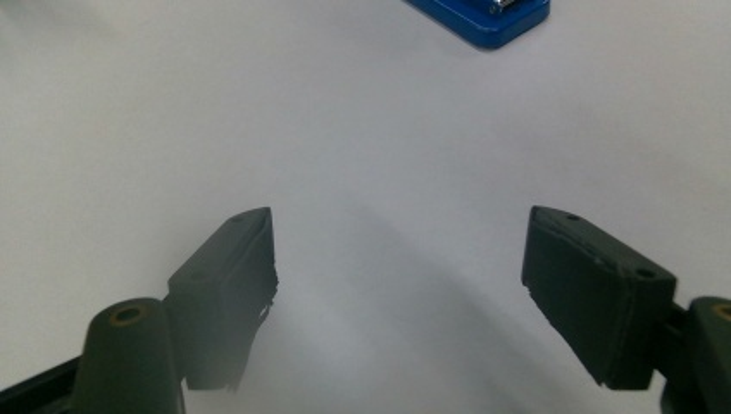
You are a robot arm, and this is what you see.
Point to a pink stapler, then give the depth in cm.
I don't see a pink stapler.
Is a blue stapler in the frame?
Yes.
What distance is point (612, 323) from the camera at? Round it. Tell me briefly.
It's 7 centimeters away.
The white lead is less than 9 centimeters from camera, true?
I can't tell, because I don't see any white lead.
